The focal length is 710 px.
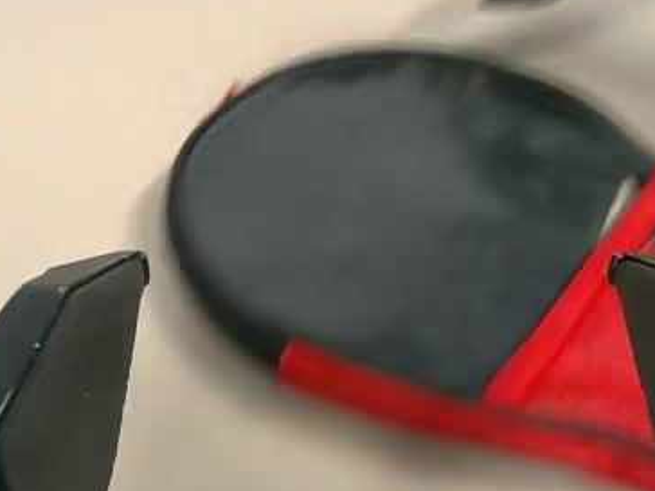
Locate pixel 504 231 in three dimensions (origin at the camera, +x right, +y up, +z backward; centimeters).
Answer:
(5.9, 0.5, -24.0)

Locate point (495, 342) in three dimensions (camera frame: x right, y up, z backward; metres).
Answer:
(0.047, -0.027, -0.201)

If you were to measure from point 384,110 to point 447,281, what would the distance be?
0.098 metres

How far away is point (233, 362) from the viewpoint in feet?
0.703

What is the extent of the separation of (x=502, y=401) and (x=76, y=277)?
0.131 metres

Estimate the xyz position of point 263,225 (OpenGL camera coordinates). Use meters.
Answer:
(-0.022, 0.006, -0.239)

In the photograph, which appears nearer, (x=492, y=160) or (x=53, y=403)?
(x=53, y=403)

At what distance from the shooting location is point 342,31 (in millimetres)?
372

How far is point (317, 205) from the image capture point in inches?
9.78

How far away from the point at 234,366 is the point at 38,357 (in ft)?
0.486

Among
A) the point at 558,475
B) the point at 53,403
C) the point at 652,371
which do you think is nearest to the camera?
the point at 53,403

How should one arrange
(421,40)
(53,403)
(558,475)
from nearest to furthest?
(53,403)
(558,475)
(421,40)

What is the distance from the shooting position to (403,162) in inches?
10.57

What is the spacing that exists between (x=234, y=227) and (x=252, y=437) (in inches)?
2.87

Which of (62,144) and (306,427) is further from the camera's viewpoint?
(62,144)

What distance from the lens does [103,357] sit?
0.084 meters

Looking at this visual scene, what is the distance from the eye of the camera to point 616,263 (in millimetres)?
108

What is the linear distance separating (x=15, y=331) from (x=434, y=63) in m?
0.273

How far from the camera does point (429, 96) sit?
301 mm

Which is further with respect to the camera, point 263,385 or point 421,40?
point 421,40

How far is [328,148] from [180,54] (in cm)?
12.1

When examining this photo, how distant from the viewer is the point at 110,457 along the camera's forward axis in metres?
0.086

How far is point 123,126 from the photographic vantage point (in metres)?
0.305
